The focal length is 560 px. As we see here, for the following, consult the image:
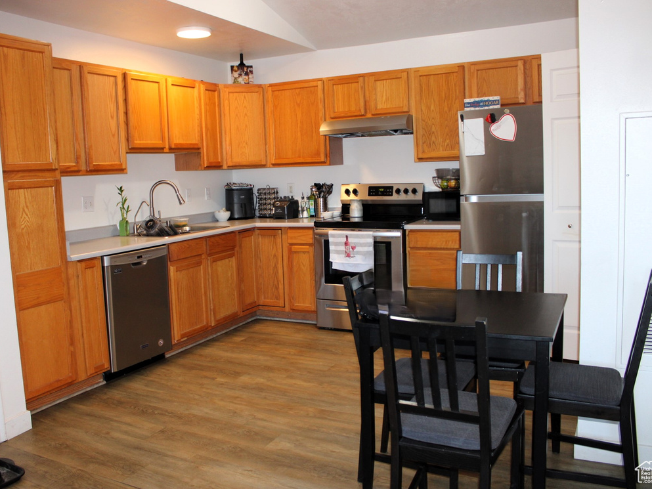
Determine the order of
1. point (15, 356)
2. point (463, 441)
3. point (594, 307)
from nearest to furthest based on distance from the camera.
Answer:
point (463, 441), point (594, 307), point (15, 356)

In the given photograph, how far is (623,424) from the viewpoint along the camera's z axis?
2005 mm

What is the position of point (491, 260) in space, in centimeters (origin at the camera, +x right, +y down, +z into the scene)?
(81, 8, 274)

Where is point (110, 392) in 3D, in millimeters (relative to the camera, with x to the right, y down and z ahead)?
(-1355, 929, 3537)

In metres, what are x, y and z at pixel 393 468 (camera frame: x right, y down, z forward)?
(0.23, 0.76, 1.92)

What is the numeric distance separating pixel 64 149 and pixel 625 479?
354 cm

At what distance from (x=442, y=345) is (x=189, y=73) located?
3.61 m

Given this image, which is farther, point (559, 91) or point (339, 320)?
point (339, 320)

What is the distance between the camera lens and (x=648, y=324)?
1.93 m

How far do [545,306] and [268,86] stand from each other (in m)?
3.57

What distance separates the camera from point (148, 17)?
3826 mm

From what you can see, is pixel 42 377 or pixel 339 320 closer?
pixel 42 377

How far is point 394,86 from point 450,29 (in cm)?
64

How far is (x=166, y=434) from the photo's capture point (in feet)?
9.61

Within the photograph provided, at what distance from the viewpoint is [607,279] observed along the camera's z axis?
2.47 meters

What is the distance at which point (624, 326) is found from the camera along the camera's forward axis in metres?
2.45

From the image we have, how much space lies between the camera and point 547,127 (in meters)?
3.54

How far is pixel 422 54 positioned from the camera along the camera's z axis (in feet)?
15.7

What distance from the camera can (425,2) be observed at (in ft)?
13.3

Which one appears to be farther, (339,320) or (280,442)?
(339,320)

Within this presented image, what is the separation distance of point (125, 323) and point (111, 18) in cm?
207

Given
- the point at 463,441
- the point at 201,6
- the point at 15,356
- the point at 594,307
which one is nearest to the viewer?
the point at 463,441

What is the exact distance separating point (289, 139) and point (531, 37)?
2.16 m
